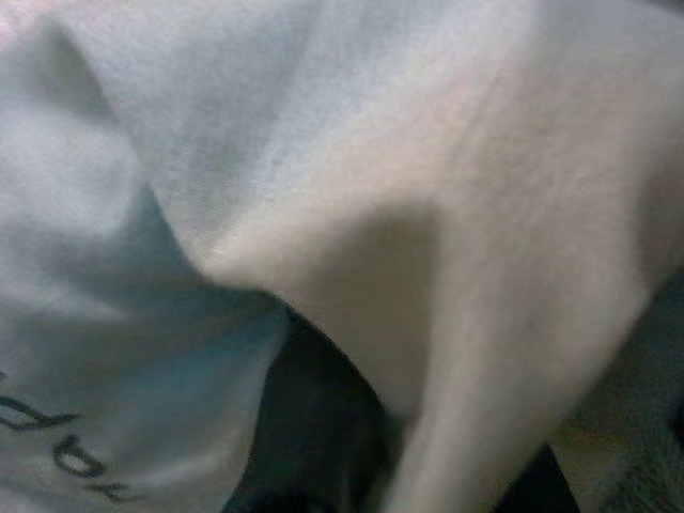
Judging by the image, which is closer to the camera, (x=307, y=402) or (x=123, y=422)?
(x=307, y=402)

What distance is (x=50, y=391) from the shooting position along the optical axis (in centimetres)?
7.8

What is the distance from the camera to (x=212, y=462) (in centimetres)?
8.6

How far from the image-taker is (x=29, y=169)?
0.213ft

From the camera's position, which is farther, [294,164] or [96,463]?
[96,463]

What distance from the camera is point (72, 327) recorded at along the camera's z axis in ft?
0.23

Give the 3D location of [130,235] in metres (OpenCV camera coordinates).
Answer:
(-0.031, -0.002, 0.062)

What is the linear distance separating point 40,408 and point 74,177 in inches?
1.80

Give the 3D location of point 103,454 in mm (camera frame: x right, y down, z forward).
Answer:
(-48, 41, 87)

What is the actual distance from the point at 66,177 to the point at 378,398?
0.06 m

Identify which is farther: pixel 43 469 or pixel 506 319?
pixel 43 469

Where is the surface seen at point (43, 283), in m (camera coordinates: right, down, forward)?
(-0.047, 0.005, 0.068)

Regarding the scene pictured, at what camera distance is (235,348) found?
78 millimetres

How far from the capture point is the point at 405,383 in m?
0.06

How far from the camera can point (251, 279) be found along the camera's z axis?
5.6 centimetres

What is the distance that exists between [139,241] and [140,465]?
0.05 metres

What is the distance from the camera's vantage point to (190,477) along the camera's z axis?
3.46 inches

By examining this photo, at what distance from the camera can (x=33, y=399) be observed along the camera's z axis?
78 millimetres

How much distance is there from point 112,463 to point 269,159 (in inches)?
2.88

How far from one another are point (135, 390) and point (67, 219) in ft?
0.12

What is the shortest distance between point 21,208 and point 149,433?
0.05m
